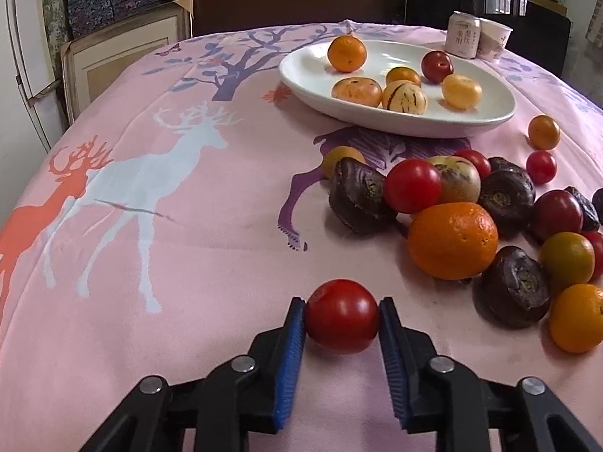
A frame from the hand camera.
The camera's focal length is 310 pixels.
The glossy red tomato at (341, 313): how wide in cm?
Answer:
2.7
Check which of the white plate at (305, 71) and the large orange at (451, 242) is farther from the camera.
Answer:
white plate
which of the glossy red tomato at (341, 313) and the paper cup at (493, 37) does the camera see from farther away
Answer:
paper cup
